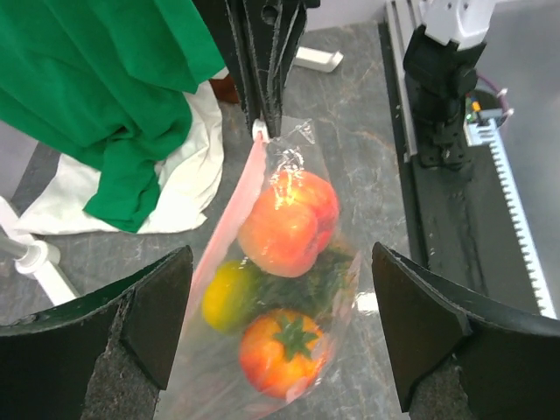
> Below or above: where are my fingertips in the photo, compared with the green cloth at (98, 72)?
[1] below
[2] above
1
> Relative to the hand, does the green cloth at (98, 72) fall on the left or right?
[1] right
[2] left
2
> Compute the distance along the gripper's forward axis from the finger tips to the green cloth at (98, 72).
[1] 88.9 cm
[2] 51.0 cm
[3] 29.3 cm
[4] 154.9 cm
3
